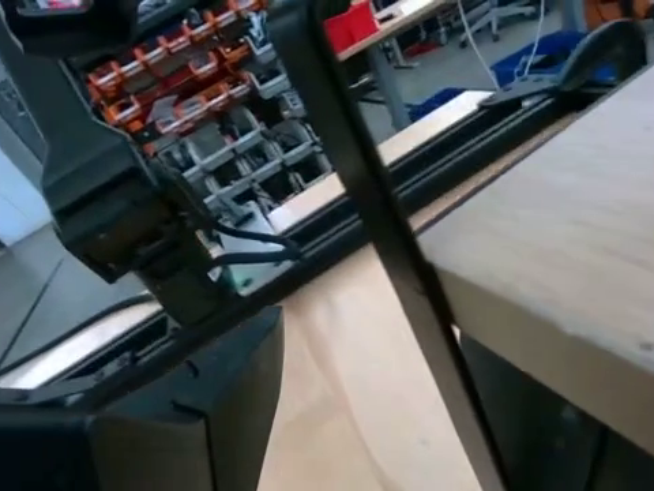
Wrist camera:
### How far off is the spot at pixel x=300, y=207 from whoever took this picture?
Approx. 48.3 cm.

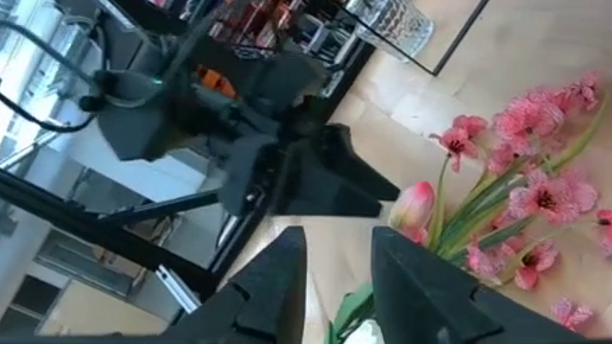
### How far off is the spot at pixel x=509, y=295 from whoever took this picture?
Approx. 27.0 cm.

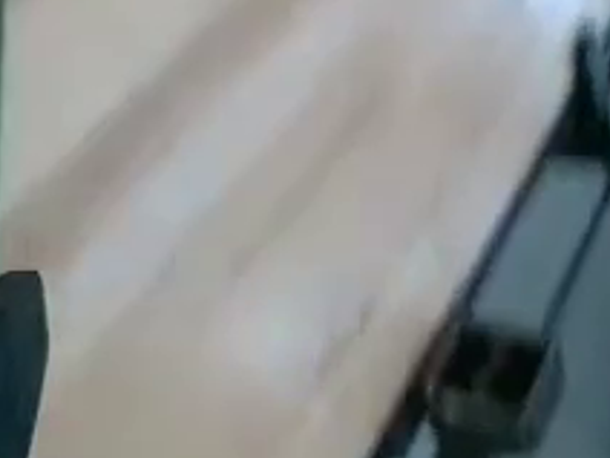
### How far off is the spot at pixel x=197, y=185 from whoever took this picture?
Approx. 27.8 cm.

